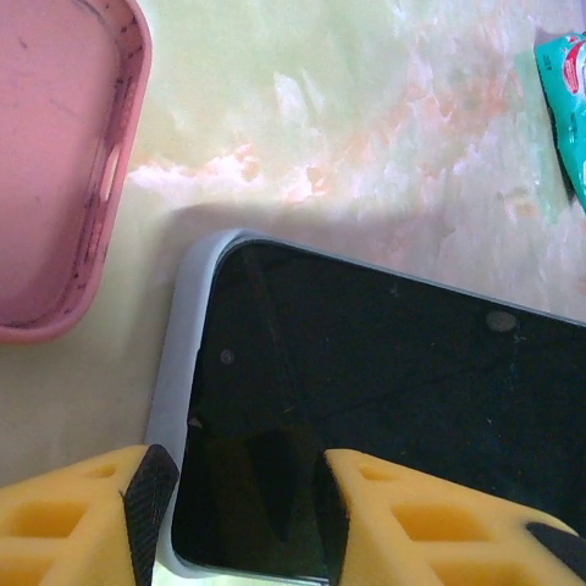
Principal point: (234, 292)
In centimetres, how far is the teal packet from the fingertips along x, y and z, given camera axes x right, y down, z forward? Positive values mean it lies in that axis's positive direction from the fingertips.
(24.7, -19.2, 24.8)
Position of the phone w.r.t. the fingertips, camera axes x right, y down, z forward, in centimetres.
(1.5, -1.6, 1.5)
